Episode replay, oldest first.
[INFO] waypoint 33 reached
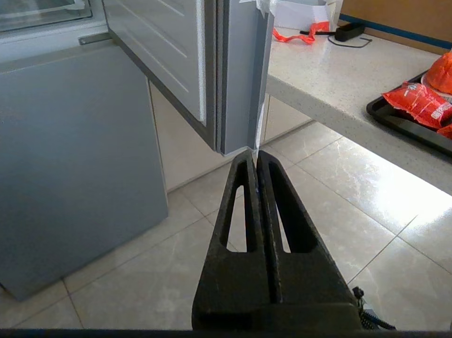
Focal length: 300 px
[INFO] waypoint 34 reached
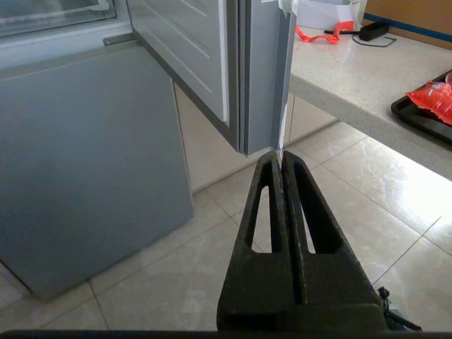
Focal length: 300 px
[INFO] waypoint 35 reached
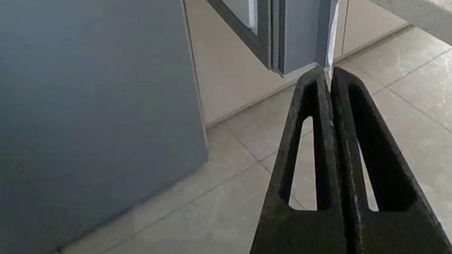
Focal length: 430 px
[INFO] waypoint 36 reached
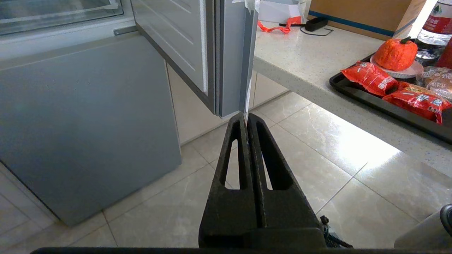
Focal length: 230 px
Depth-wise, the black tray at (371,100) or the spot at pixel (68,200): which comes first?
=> the black tray at (371,100)
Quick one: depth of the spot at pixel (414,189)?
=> roughly 1179 mm
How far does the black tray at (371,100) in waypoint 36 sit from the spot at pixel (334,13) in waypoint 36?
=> roughly 443 mm
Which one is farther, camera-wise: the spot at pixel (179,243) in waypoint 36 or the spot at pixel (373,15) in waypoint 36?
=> the spot at pixel (179,243) in waypoint 36
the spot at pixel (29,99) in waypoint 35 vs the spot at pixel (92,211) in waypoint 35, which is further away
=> the spot at pixel (92,211) in waypoint 35
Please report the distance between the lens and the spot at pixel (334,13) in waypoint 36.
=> roughly 687 mm
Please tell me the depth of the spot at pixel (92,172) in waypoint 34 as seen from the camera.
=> roughly 923 mm
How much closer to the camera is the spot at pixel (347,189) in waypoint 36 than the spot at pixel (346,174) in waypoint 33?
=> 258 mm
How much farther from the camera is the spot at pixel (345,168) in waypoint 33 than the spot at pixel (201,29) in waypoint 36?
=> 1092 mm
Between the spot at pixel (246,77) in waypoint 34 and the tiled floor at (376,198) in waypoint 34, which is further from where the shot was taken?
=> the tiled floor at (376,198) in waypoint 34
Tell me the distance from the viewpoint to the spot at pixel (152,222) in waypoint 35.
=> roughly 1207 mm
